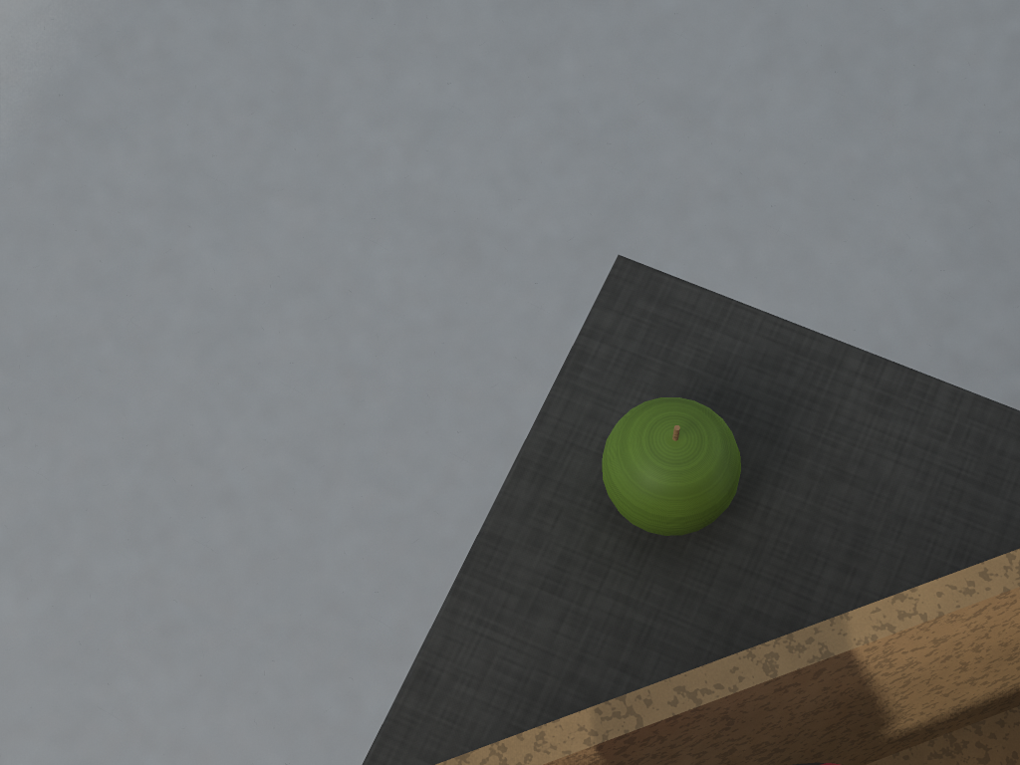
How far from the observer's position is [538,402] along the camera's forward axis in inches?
70.43

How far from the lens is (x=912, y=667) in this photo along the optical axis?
2.712 feet

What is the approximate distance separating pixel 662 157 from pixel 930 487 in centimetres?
93.7

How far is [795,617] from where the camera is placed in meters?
0.963

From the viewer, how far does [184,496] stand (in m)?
1.751

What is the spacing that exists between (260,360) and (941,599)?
108.6 cm

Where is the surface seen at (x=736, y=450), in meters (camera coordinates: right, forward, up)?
(0.097, 0.956, -0.029)

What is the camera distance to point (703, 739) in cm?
80.5

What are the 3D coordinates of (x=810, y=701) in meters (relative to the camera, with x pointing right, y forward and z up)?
(0.110, 0.814, -0.117)

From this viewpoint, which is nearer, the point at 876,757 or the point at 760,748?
the point at 760,748

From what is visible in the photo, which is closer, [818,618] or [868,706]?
[868,706]

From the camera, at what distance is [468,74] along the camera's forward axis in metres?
1.935

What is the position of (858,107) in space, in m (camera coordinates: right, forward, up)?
(0.300, 1.920, 0.237)

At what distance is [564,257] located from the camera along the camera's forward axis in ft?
6.072

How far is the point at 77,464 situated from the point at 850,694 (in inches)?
41.31

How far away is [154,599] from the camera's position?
171.2 cm

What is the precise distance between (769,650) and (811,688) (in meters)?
0.034

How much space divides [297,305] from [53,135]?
272 mm

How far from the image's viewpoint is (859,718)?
0.861 meters

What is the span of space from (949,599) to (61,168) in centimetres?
125.6
